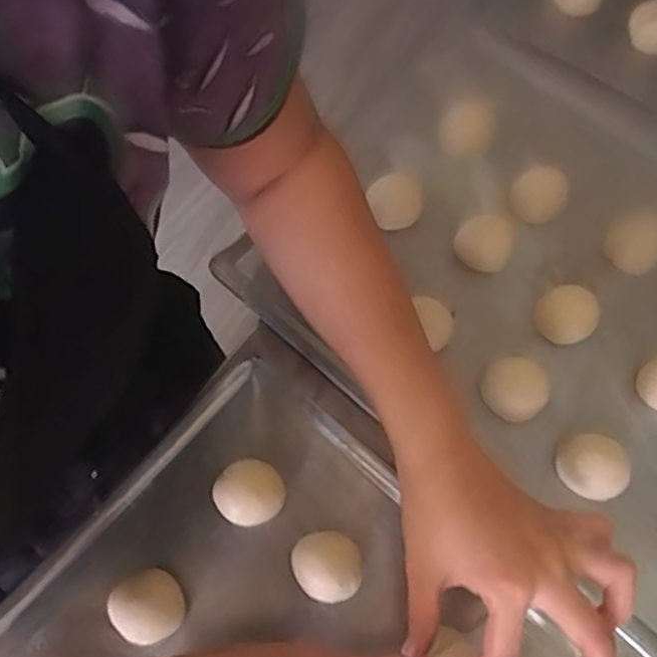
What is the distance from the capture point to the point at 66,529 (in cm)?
38.9

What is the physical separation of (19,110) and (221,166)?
196 millimetres

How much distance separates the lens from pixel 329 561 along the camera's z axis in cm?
38.2

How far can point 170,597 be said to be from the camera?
37.9 centimetres

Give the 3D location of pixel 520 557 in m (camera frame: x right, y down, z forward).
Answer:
(0.095, 0.113, 0.318)

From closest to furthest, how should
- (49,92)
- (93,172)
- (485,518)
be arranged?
(49,92) < (93,172) < (485,518)

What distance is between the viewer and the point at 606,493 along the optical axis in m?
0.403

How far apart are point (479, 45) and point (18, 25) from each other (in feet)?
1.658

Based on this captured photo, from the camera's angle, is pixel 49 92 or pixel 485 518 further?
pixel 485 518

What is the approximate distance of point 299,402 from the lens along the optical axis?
1.471 feet

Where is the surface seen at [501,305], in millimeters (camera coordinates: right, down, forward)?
(132, -17, 493)

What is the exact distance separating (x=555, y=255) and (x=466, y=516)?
0.809 ft

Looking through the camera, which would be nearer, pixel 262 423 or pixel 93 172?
pixel 93 172

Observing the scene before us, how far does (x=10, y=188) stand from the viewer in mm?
183

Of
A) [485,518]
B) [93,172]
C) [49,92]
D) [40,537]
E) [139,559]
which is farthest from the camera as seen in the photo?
[139,559]

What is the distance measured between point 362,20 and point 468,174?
1.553 feet

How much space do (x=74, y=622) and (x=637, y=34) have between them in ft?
2.101

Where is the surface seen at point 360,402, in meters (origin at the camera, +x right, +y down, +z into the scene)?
(0.022, 0.051, 0.446)

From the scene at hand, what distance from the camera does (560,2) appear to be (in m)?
0.610

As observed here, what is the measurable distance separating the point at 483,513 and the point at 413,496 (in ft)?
0.119

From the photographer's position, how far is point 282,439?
17.38 inches

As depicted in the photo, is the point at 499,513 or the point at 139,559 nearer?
the point at 499,513

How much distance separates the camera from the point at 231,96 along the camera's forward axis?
28.7 centimetres
